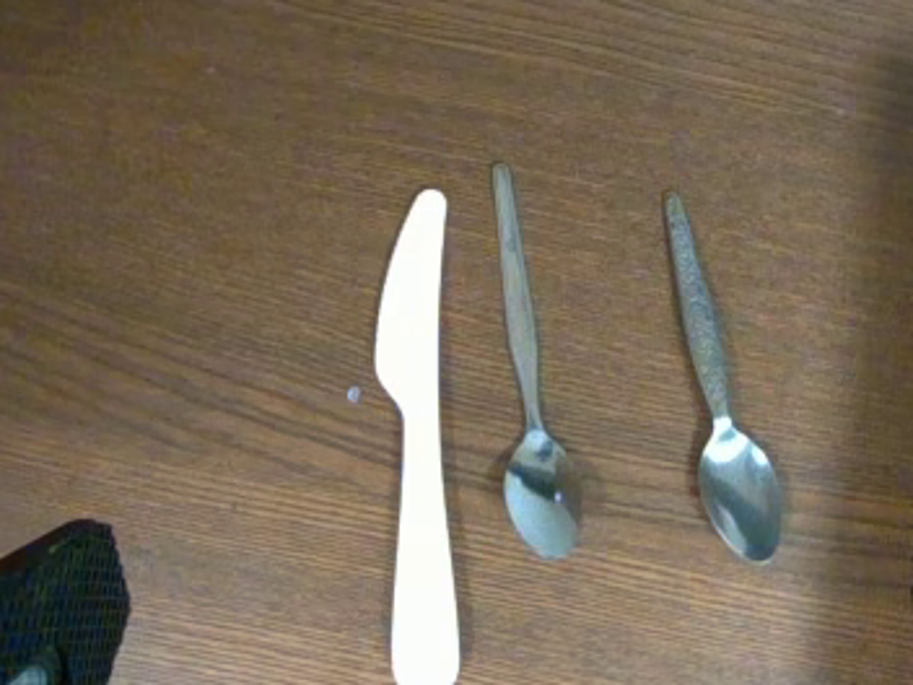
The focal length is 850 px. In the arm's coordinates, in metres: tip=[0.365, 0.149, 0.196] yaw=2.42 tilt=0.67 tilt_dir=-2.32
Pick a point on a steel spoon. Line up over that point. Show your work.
Steel spoon: pixel (740, 486)
Where the gripper would land: (510, 486)
Offset right in the picture ≈ 0.081 m
Offset up in the picture ≈ 0.001 m
Picture right, in the arm's axes = (cos(yaw), sin(yaw)) = (cos(2.42), sin(2.42)) = (-0.751, 0.661)
Picture up, in the arm's axes = (-sin(yaw), cos(yaw)) = (-0.661, -0.751)
Move = offset right · picture right + offset up · picture up = 0.081 · (-0.751, 0.661) + 0.001 · (-0.661, -0.751) = (-0.061, 0.053) m
Goal = tip + move = (0.365, 0.149) + (-0.061, 0.053) = (0.304, 0.202) m
Distance to move = √((-0.061)² + 0.053²) = 0.081 m
Already lined up (within 0.02 m)? 0.081 ≥ 0.02, so no
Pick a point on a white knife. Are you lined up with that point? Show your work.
White knife: pixel (405, 338)
Where the gripper would land: (510, 486)
Offset right in the picture ≈ -0.039 m
Offset up in the picture ≈ 0.051 m
Picture right, in the arm's axes = (cos(yaw), sin(yaw)) = (cos(2.42), sin(2.42)) = (-0.751, 0.661)
Picture up, in the arm's axes = (-sin(yaw), cos(yaw)) = (-0.661, -0.751)
Move = offset right · picture right + offset up · picture up = -0.039 · (-0.751, 0.661) + 0.051 · (-0.661, -0.751) = (-0.004, -0.064) m
Goal = tip + move = (0.365, 0.149) + (-0.004, -0.064) = (0.361, 0.085) m
Distance to move = √((-0.004)² + (-0.064)²) = 0.064 m
Lined up (within 0.02 m)? 0.064 ≥ 0.02, so no
